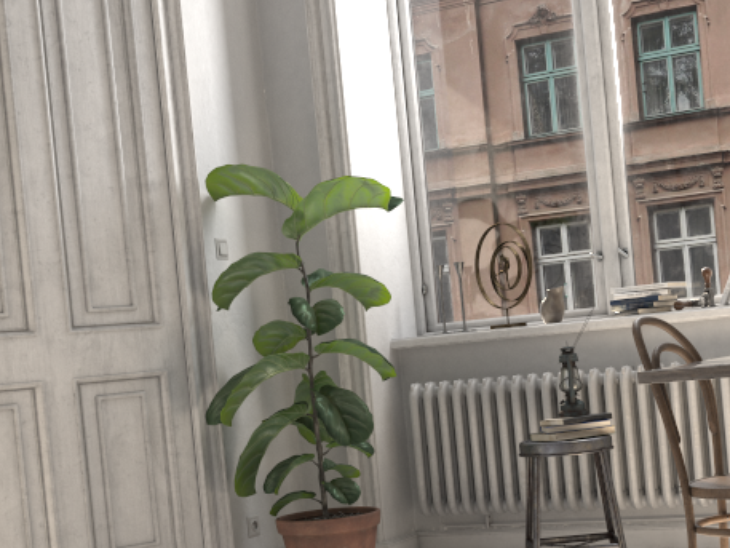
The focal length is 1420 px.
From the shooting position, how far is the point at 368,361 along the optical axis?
527 centimetres

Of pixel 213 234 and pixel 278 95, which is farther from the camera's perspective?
pixel 278 95

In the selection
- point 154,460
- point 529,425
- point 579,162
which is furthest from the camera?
point 579,162

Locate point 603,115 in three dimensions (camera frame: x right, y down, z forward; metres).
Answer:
(0.95, -0.63, 5.71)

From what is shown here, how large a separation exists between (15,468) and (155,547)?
61cm

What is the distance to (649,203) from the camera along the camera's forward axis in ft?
18.6

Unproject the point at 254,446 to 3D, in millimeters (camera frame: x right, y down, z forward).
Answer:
(-407, 637, 5207)

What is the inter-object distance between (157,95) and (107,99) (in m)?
0.20

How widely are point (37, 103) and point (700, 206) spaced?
8.30 feet

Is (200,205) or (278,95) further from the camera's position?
(278,95)

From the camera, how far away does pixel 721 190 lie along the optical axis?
18.1 feet

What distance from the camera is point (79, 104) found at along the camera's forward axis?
5.09 metres

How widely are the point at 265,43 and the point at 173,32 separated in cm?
64

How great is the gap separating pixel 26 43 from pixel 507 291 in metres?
2.18

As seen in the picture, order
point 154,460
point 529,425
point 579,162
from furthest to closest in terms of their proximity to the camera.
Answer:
point 579,162 > point 529,425 > point 154,460

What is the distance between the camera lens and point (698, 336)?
532 cm

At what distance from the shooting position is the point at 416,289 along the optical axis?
609 centimetres

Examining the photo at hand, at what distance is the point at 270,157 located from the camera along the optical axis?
5.89 meters

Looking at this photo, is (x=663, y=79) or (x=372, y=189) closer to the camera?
(x=372, y=189)

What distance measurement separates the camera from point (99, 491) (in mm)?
4968

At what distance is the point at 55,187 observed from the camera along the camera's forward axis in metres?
4.97

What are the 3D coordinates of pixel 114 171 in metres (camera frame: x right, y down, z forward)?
(-0.90, -0.36, 5.15)

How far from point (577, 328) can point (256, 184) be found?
1349 millimetres
